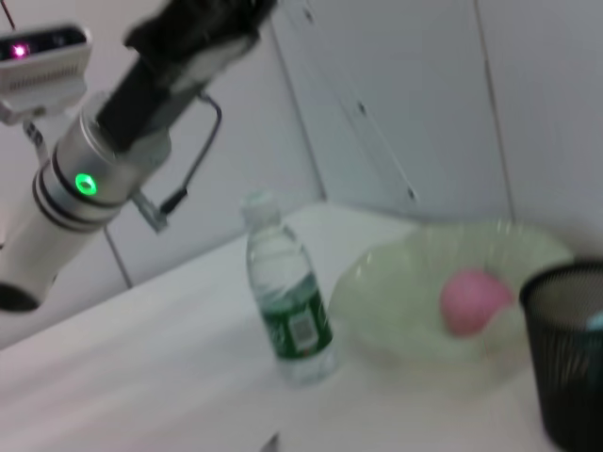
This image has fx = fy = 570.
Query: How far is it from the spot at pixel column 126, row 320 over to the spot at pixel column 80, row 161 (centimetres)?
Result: About 43.3 centimetres.
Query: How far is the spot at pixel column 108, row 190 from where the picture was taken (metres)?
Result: About 0.412 metres.
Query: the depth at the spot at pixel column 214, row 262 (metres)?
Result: About 0.893 metres.
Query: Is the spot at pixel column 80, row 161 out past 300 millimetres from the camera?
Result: Yes.
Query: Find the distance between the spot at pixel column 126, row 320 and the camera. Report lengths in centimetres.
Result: About 78.4 centimetres.
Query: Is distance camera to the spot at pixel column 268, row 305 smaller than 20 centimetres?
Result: No.
